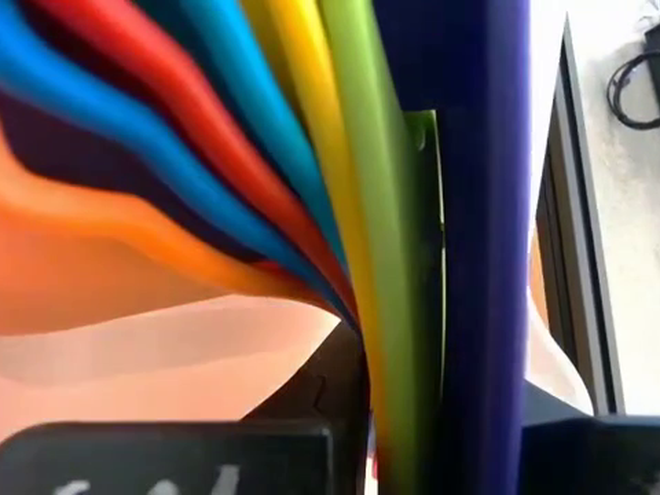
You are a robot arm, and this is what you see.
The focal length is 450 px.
need distance the green handle at <389, 315> to pixel <418, 146> Best guess: 24 mm.
Who's farther from the camera here, pixel <3, 424> or the green handle at <389, 315>? That's pixel <3, 424>.
Measure how far pixel <3, 424> and pixel <110, 165> are from each other. Looks like 83 mm.
Give the depth of pixel <107, 151> relative to the camera. The camera is 74 mm from pixel <107, 151>.
Pixel <542, 227> is it farther from camera than pixel <418, 146>? Yes.
Is it the case that pixel <95, 454> lies farther from the camera than pixel <110, 165>? No.
